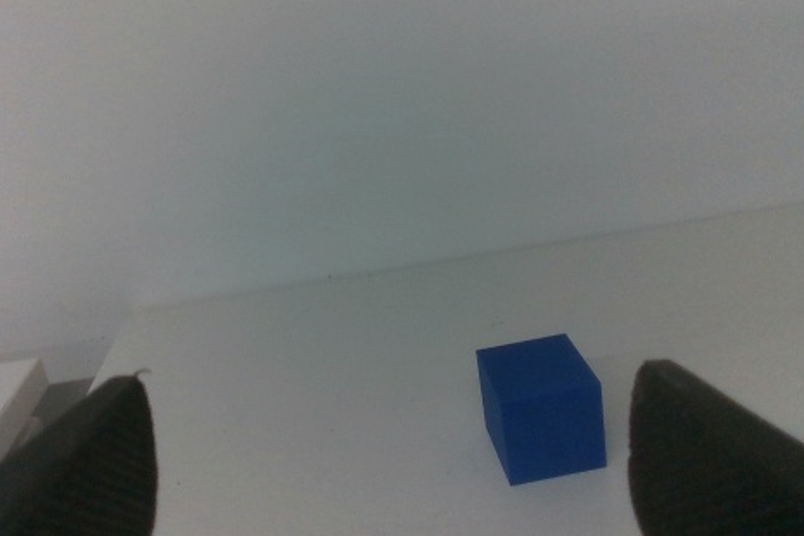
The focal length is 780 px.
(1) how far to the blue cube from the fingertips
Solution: 10.9in
